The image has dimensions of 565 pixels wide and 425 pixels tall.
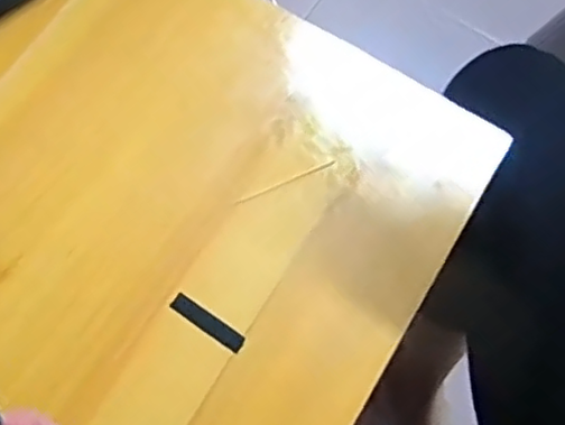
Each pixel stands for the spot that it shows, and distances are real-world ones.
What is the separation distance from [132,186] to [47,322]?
0.098 meters

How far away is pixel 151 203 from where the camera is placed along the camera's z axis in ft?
1.433

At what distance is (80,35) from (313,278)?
0.223 meters

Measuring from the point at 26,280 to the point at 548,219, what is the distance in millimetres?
365

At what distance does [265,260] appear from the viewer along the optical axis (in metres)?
0.427

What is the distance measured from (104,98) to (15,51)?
0.085 m

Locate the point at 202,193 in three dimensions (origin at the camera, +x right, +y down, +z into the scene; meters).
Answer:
(-0.052, -0.012, 0.441)

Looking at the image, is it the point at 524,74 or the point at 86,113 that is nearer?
the point at 86,113

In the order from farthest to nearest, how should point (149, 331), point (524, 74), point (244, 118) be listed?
point (524, 74) > point (244, 118) > point (149, 331)

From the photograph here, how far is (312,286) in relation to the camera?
42.6 centimetres

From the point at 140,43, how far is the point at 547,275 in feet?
1.104

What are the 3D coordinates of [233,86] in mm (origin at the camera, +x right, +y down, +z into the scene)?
(-34, -83, 461)

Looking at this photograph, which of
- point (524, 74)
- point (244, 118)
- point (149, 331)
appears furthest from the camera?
point (524, 74)

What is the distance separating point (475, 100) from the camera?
538mm

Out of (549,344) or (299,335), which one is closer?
(299,335)

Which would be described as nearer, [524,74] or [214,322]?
[214,322]

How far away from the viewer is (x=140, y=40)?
1.504ft

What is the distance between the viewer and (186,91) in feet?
1.501

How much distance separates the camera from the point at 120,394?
39.4 centimetres

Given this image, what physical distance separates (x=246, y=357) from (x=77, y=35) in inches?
9.35

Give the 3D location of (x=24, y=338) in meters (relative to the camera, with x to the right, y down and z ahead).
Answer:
(-0.150, 0.073, 0.393)

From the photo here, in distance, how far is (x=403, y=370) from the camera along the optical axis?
29.18 inches

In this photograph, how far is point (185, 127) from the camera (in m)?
0.453
